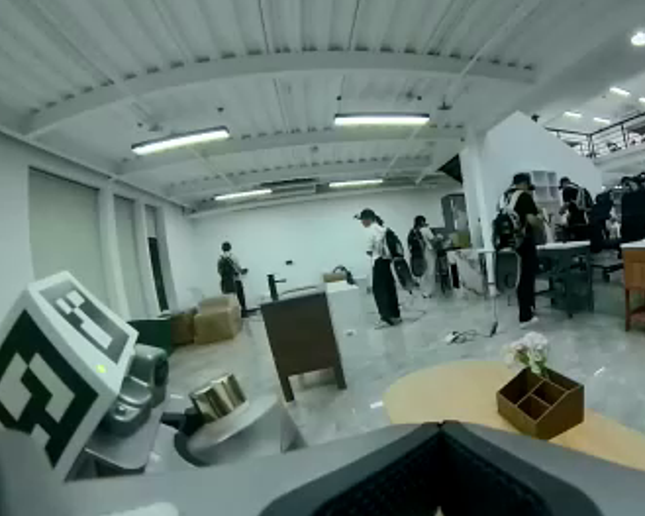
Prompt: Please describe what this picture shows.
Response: The picture shows a wide-angle view of a spacious white room in which several people wearing backpacks stand among desks and boxes, with gripper equipment bearing a black-and-white marker cube in the foreground.

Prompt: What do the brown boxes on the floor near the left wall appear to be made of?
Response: Cardboard

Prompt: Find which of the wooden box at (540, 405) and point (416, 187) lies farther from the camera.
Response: Point (416, 187) is the more distant one.

